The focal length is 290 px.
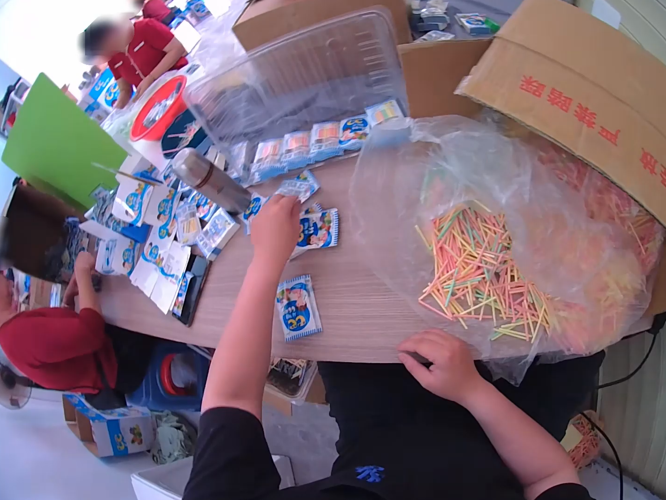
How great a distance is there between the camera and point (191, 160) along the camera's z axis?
0.452m

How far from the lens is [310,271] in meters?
0.525

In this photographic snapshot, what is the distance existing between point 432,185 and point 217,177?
0.400 metres

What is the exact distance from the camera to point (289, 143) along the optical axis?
0.586 meters

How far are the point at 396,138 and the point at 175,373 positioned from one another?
1.505m

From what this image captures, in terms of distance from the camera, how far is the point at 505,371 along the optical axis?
35.8 cm

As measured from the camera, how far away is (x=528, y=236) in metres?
0.280

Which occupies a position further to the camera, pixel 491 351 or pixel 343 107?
pixel 343 107

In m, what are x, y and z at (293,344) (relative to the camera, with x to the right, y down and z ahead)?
(-0.073, 0.171, 0.499)

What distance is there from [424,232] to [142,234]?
30.93 inches

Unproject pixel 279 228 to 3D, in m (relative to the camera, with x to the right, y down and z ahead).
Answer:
(-0.082, -0.033, 0.434)

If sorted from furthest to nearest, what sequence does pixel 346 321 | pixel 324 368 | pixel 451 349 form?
1. pixel 324 368
2. pixel 346 321
3. pixel 451 349

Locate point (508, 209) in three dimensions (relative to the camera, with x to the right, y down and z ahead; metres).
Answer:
(0.198, -0.046, 0.278)

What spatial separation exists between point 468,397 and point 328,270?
1.024 ft

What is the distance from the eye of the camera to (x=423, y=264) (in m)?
0.440

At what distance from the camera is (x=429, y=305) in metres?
0.427

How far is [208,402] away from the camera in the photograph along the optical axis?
0.327 meters

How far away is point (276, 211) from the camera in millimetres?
442

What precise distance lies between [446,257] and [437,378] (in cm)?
18.8

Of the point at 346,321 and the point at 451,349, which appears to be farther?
the point at 346,321

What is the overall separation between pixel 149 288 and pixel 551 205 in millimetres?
849

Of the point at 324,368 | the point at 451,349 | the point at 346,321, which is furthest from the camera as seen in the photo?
the point at 324,368
